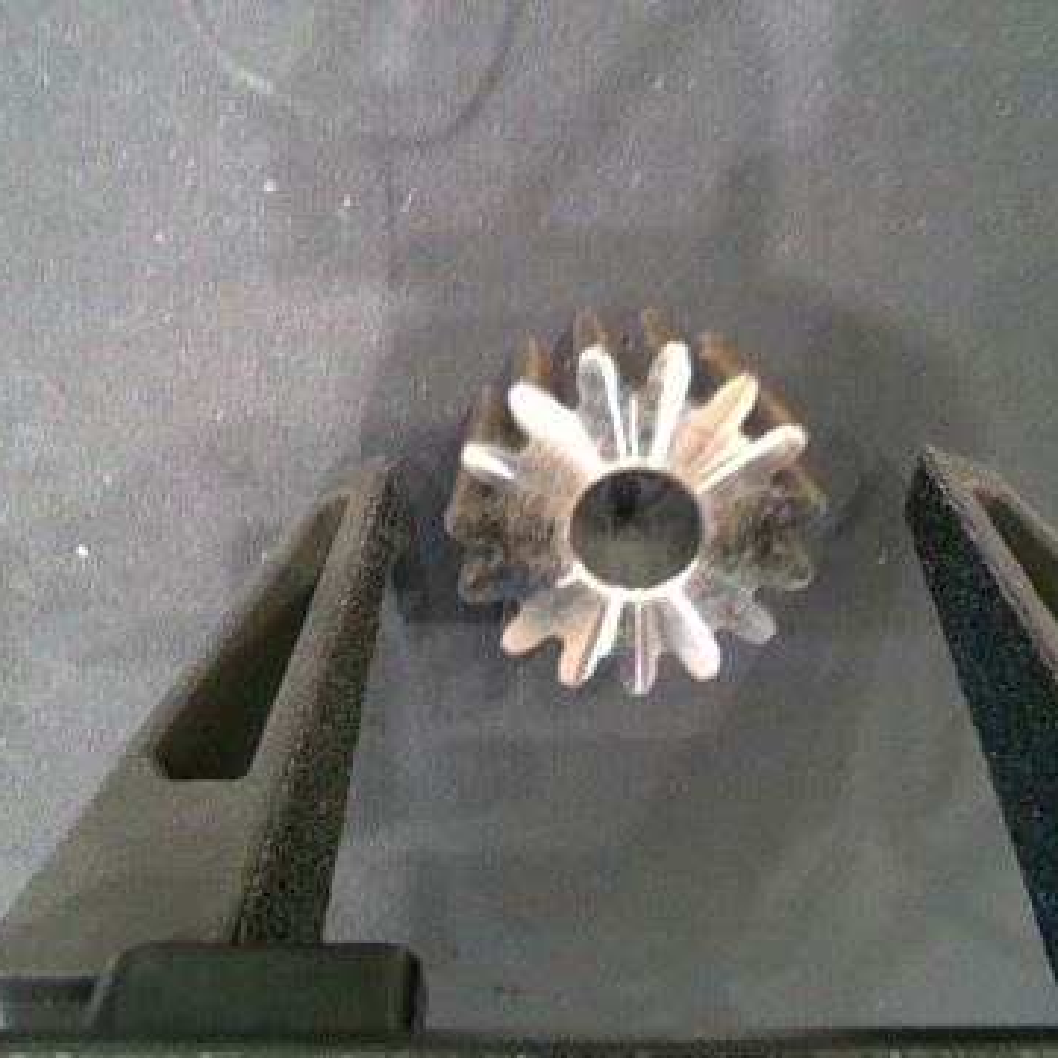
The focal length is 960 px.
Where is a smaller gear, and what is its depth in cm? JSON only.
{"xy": [662, 556], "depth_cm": 11.2}
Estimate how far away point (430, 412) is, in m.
0.126
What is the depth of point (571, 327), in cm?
12.1
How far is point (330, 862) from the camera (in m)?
0.089
